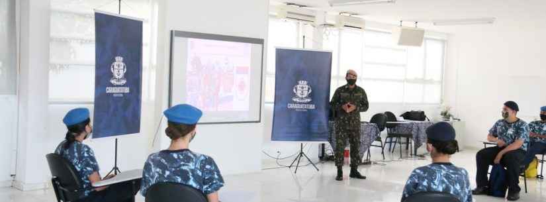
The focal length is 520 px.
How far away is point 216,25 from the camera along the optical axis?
6965mm

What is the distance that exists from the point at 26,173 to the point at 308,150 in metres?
4.78

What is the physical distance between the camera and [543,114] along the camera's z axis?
7.55 m

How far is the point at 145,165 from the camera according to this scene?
2787 mm

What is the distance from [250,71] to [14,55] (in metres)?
2.98

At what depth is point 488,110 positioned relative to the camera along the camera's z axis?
38.6 ft

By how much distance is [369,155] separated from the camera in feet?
30.0

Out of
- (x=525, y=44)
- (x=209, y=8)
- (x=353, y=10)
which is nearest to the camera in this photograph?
(x=209, y=8)

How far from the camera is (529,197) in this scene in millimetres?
6492

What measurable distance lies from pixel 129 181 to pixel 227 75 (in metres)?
3.67

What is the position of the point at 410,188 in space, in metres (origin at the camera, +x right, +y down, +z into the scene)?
(0.80, 0.51, 3.00)

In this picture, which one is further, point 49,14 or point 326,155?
point 326,155

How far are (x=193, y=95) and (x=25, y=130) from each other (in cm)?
202

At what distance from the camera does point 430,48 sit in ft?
40.3

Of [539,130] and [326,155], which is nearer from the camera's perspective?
[539,130]

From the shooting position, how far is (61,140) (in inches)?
245

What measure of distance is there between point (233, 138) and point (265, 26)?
1668mm

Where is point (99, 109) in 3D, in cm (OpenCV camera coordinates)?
(-171, 8, 511)

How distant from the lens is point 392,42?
35.5 feet

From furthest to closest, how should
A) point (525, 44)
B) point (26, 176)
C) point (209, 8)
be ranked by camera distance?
1. point (525, 44)
2. point (209, 8)
3. point (26, 176)

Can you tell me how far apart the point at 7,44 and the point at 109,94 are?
5.16 feet

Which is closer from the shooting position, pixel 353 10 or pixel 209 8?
pixel 209 8

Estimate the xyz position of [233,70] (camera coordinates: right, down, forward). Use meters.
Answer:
(-0.54, -0.42, 7.14)
